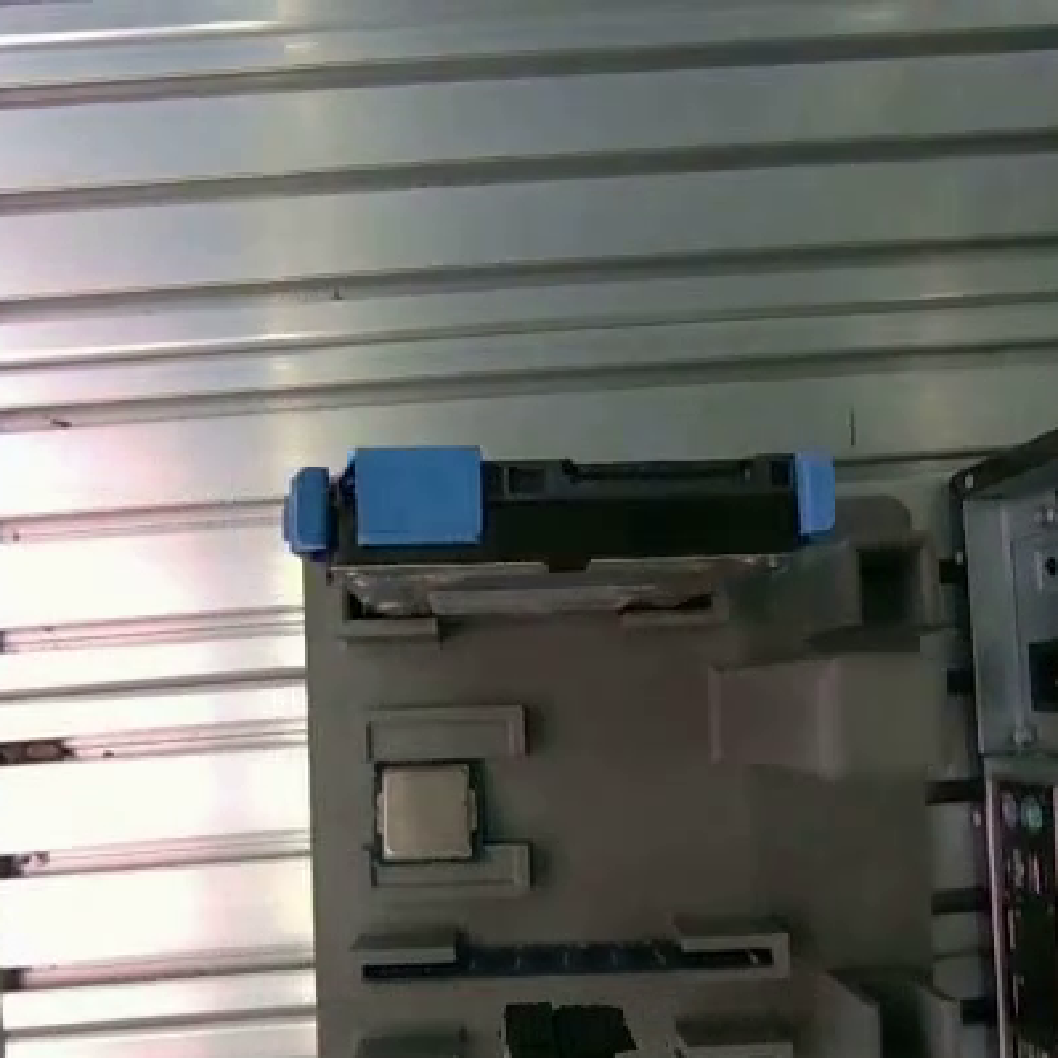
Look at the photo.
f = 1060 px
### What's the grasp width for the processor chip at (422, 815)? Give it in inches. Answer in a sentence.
The estimated width of the processor chip at (422, 815) is 1.3 inches.

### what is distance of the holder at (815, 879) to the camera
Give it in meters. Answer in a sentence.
From where the picture was taken, the holder at (815, 879) is about 0.372 meters away.

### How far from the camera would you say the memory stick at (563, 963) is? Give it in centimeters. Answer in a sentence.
Along the camera's viewing axis, the memory stick at (563, 963) is 35.6 centimeters out.

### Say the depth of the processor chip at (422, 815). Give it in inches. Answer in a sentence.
Along the camera's viewing axis, the processor chip at (422, 815) is 14.1 inches out.

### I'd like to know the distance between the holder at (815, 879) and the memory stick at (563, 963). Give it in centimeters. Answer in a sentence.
Taking depth into account, the holder at (815, 879) and the memory stick at (563, 963) are 9.5 centimeters apart.

